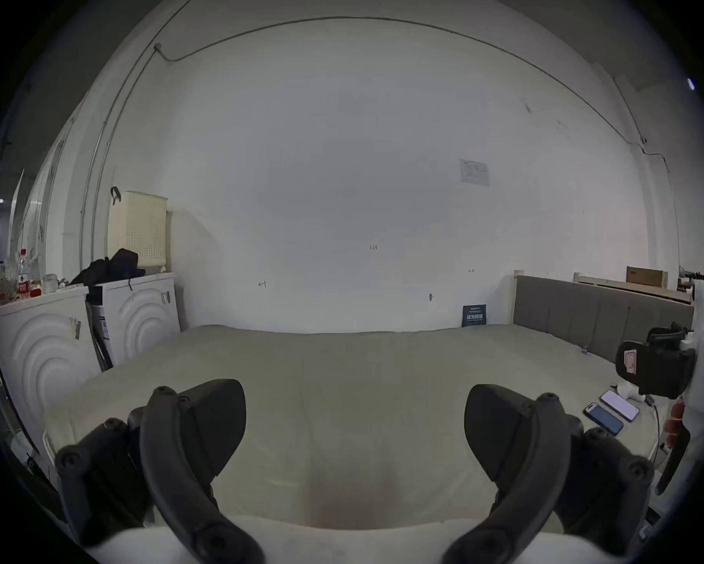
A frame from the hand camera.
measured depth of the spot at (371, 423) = 18.1in.
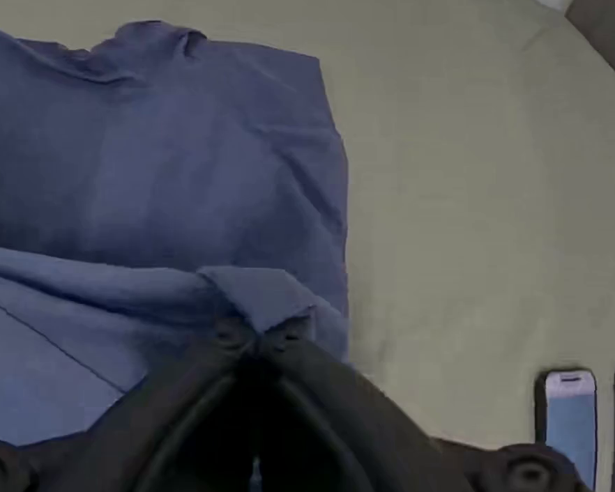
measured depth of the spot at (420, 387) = 10.3in.
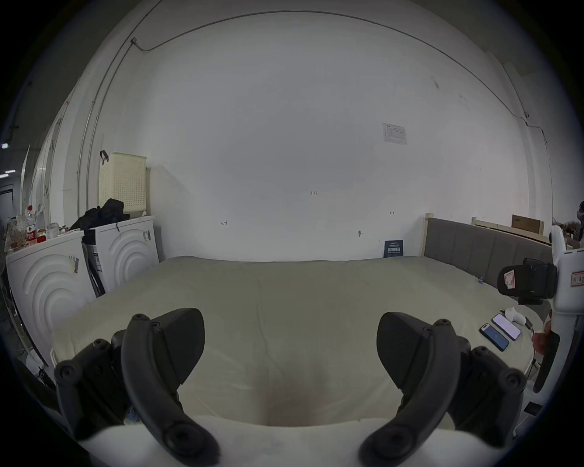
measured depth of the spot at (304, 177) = 44.9in.
